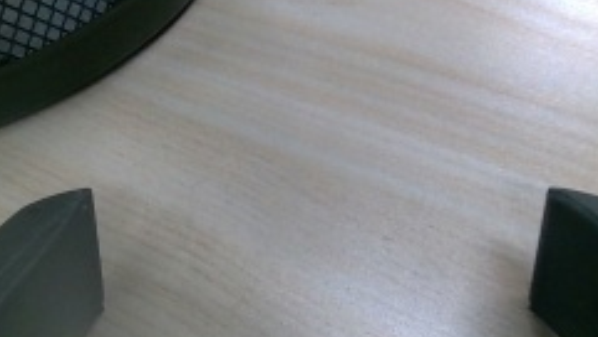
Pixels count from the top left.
1. What distance separates pixel (281, 149) from pixel (490, 258)?
Options: 63 millimetres | 40 millimetres
63 millimetres
2. Roughly how much farther back than pixel (75, 194) is pixel (281, 149)?
Options: 63 millimetres | 42 millimetres
63 millimetres
3. If I'm looking through this camera, how far away is pixel (346, 122)?
Options: 162 millimetres | 100 millimetres | 263 millimetres
162 millimetres
4. Pixel (534, 310) and pixel (462, 325): distance?
17 millimetres
5. In the actual world, pixel (385, 239) is how far from pixel (346, 122)?
Options: 39 millimetres | 62 millimetres
39 millimetres
6. how far away is pixel (462, 325) from the camera in this shot
Options: 66 millimetres | 184 millimetres | 131 millimetres | 93 millimetres
131 millimetres
7. Checking: how far is pixel (534, 310) from my camera right now?
Options: 254 millimetres | 127 millimetres
127 millimetres
8. Let me know the depth of pixel (490, 258).
Options: 93 millimetres | 140 millimetres | 317 millimetres | 211 millimetres
140 millimetres
